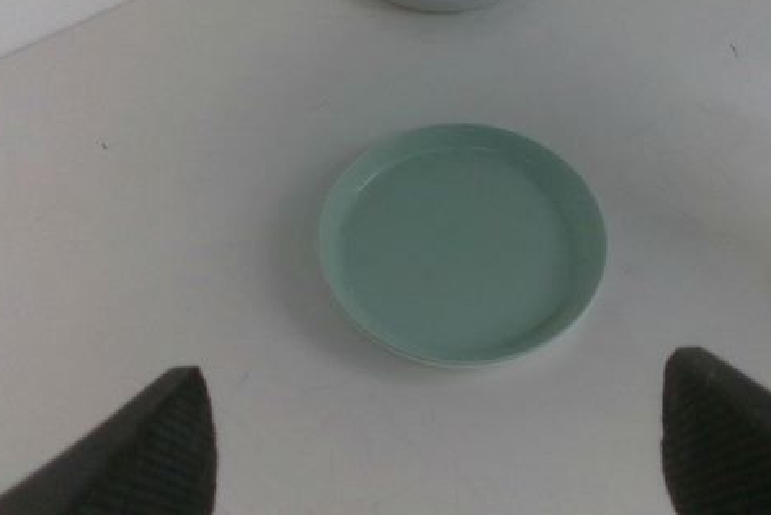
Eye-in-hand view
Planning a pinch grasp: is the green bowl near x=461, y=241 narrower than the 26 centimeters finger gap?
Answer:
Yes.
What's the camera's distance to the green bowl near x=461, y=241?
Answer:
About 48.6 centimeters.
